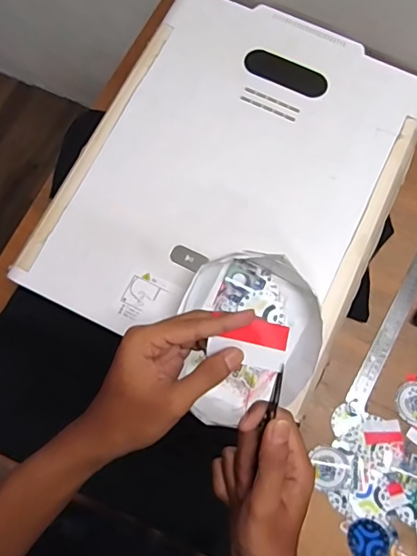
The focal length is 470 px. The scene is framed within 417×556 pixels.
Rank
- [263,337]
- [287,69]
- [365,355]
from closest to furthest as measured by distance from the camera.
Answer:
[263,337] → [287,69] → [365,355]

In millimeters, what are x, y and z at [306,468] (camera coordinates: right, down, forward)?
(78, 151, 380)

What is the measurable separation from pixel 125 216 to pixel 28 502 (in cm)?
35.0

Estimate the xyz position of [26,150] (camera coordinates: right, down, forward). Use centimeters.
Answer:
(-65.9, -46.4, 166.7)

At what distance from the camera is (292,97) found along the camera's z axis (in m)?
0.637

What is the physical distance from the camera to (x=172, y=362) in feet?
1.297

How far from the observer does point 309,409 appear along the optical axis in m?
0.711

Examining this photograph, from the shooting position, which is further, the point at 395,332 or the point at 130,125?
the point at 395,332

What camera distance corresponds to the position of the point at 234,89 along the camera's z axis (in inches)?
25.22

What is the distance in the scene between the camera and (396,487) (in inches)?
27.16

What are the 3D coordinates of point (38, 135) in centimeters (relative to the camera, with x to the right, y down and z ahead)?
(-62.3, -52.1, 168.1)

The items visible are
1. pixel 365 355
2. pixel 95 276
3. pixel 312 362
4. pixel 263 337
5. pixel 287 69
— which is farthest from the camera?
pixel 365 355

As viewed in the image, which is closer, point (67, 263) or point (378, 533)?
point (67, 263)

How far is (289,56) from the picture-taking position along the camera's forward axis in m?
0.651

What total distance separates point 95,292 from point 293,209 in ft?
0.895

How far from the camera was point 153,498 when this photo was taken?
70.8 centimetres

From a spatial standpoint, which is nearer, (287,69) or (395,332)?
(287,69)

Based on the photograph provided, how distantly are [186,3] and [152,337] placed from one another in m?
0.547

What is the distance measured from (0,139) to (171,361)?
1599 mm

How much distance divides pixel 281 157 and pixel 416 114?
0.199 m

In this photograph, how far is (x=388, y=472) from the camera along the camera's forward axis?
69.3cm

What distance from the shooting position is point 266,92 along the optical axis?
64.2cm

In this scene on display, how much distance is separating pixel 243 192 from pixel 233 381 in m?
0.242
